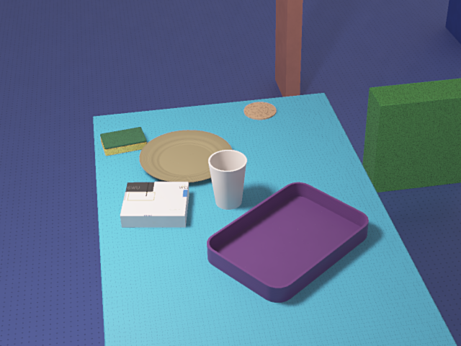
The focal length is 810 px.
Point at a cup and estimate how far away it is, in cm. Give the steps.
Position in the image: (227, 180)
Opposite edges: (227, 150), (227, 209)
Apparent span = 209 - 150 = 59 px
Actual span ≈ 13.2 cm
Depth = focal length * actual span / apparent span = 810 * 13.2 / 59 = 181.2 cm
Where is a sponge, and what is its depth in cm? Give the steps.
Position in the image: (123, 140)
Opposite edges: (102, 145), (144, 137)
Apparent span = sqrt((144 - 102)^2 + (145 - 137)^2) = 43 px
Actual span ≈ 10.6 cm
Depth = focal length * actual span / apparent span = 810 * 10.6 / 43 = 199.7 cm
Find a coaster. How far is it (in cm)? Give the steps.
Position in the image: (260, 110)
Opposite edges: (244, 110), (276, 110)
Apparent span = 276 - 244 = 32 px
Actual span ≈ 8.4 cm
Depth = focal length * actual span / apparent span = 810 * 8.4 / 32 = 212.6 cm
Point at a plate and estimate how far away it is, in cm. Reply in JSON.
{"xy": [181, 155], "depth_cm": 199.9}
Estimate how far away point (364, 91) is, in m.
3.845
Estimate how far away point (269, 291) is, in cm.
157.0
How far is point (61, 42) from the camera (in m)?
4.349
